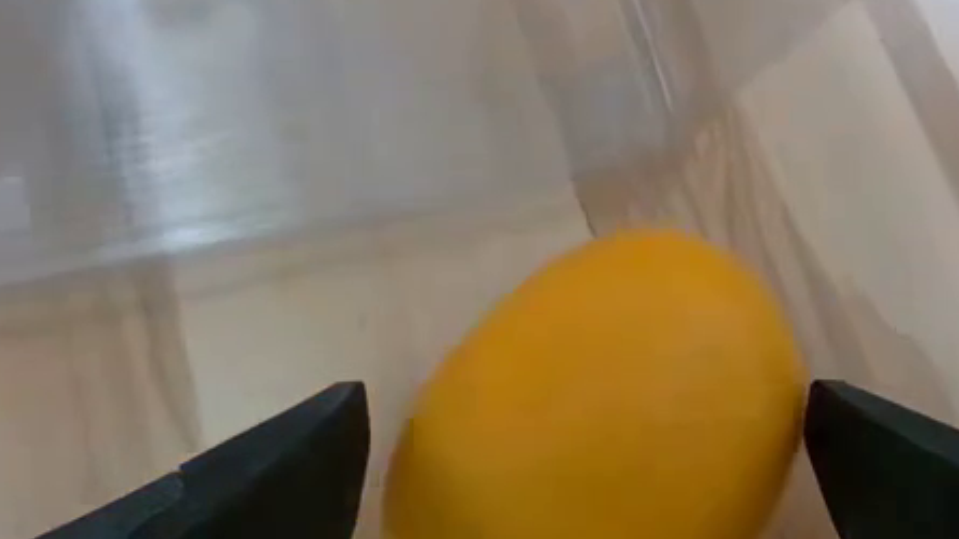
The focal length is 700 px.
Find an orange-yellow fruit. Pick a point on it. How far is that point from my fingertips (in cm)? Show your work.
Where the fingertips would meet: pixel (589, 418), depth ≈ 11.0 cm
Orange-yellow fruit: pixel (595, 449), depth ≈ 10.0 cm
Forward = object depth − fingertip depth = 10.0 − 11.0 = -1.0 cm
Right of the fingertips ≈ 0.0 cm
Down from the fingertips ≈ 0.3 cm
Distance = √(forward² + right² + down²) = √((-1.0)² + 0.0² + 0.3²) = 1.0 cm
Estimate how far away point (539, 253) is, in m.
0.152
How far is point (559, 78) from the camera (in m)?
0.164
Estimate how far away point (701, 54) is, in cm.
17.0
